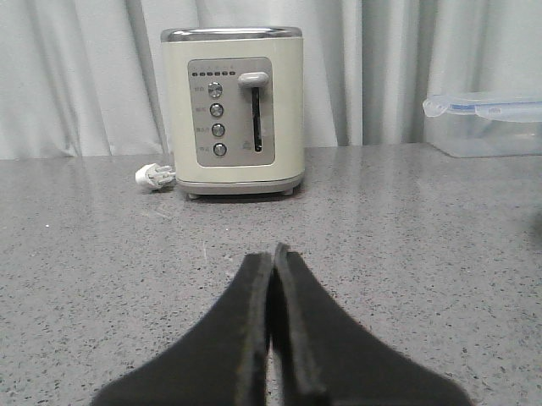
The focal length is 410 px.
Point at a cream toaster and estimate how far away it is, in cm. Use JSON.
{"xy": [234, 79], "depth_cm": 41.0}
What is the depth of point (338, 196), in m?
0.464
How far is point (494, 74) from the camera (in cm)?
68.1
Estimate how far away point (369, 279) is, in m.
0.302
